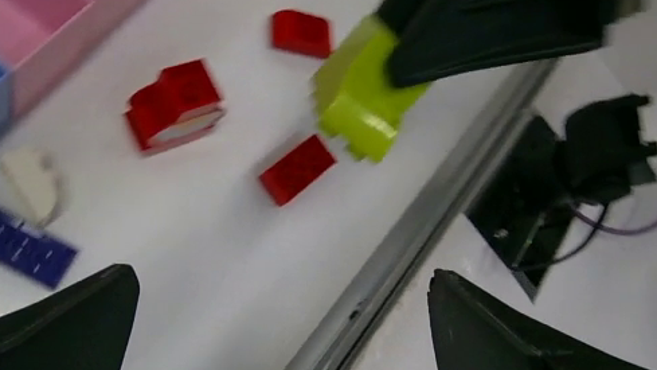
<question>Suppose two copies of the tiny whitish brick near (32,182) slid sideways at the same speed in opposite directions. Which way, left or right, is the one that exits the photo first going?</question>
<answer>left</answer>
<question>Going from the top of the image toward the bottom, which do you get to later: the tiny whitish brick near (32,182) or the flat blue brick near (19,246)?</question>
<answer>the flat blue brick</answer>
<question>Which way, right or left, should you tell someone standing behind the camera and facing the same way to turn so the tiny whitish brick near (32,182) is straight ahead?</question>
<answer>left</answer>
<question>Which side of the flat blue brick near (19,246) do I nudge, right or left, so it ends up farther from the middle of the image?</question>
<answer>right</answer>
